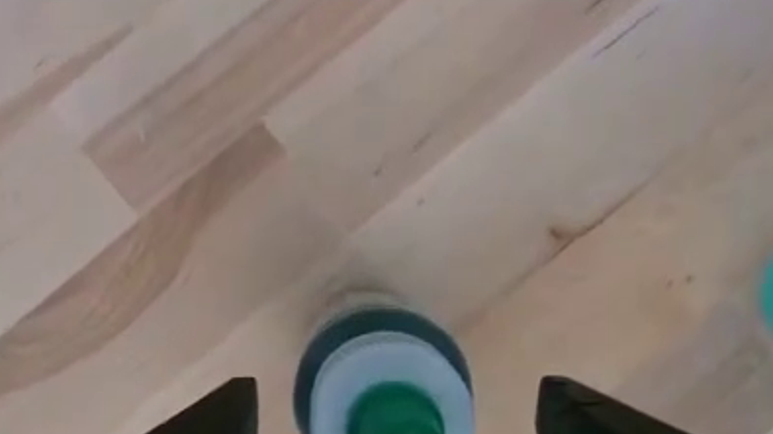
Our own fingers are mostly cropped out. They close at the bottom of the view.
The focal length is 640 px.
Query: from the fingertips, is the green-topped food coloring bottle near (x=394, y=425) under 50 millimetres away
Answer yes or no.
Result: Yes
